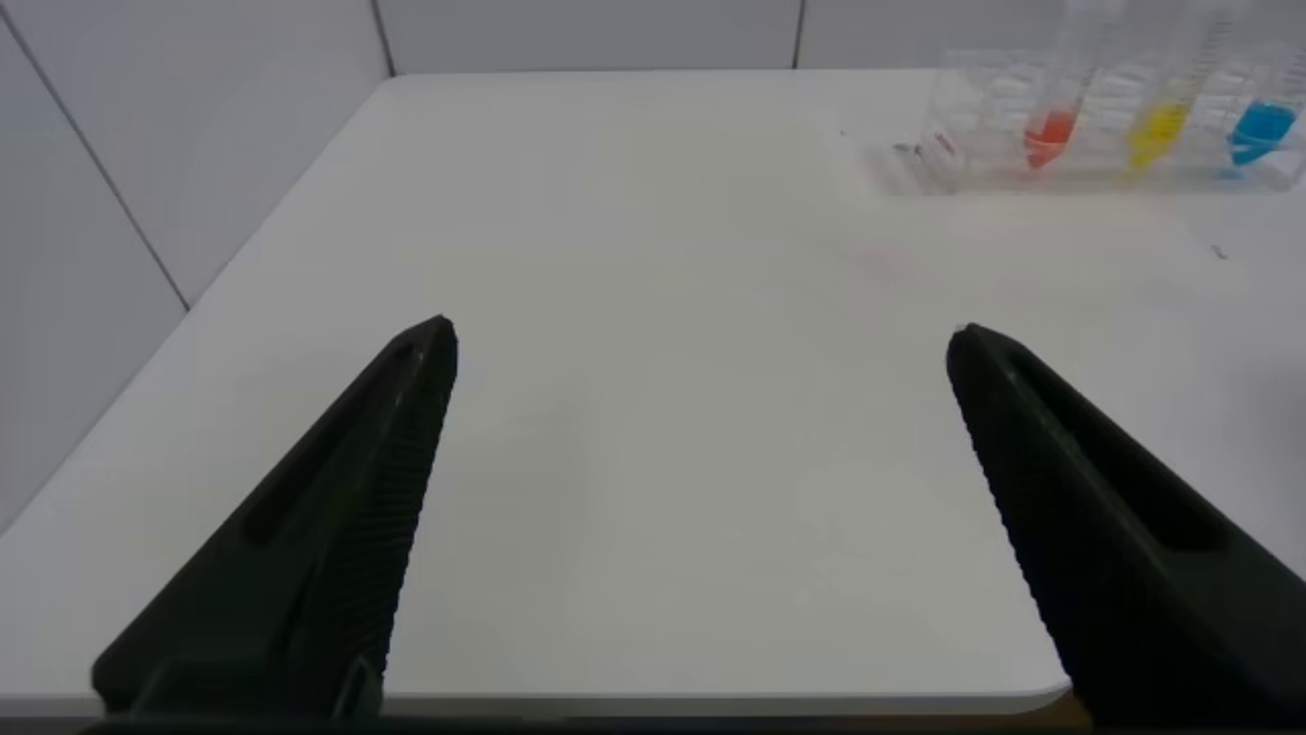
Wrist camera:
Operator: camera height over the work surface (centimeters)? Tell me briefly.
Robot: The camera is at 23 centimetres.
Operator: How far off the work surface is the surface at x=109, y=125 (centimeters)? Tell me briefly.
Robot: It's 10 centimetres up.
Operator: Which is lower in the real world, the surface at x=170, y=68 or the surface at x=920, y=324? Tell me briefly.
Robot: It's the surface at x=920, y=324.
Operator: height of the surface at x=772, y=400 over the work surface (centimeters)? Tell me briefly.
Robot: It's 0 centimetres up.
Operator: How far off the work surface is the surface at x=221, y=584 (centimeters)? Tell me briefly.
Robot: Its height is 17 centimetres.
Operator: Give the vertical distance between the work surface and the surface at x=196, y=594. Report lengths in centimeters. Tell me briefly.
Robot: It's 17 centimetres up.
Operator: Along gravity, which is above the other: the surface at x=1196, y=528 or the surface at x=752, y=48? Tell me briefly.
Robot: The surface at x=1196, y=528 is higher.
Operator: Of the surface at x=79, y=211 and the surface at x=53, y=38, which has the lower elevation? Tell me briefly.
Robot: The surface at x=79, y=211 is lower.
